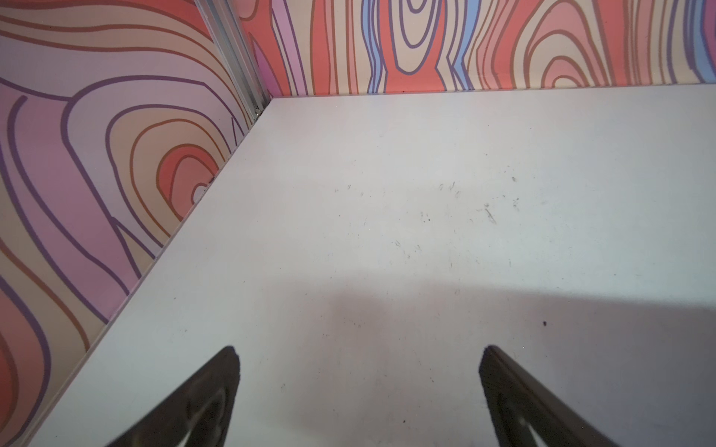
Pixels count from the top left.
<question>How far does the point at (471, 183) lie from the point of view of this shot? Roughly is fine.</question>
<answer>25 centimeters</answer>
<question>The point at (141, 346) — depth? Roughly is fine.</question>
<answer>19 centimeters</answer>
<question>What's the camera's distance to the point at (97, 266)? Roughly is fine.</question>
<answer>25 centimeters</answer>
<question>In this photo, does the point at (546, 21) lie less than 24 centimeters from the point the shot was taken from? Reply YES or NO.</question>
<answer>NO</answer>
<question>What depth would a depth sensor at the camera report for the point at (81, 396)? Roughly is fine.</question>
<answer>18 centimeters</answer>
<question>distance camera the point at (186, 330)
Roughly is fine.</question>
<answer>20 centimeters</answer>
